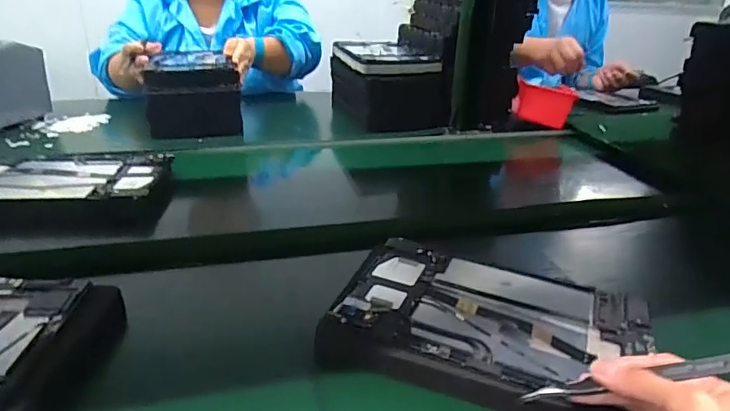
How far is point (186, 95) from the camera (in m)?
0.875
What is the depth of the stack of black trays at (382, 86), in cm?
103.2
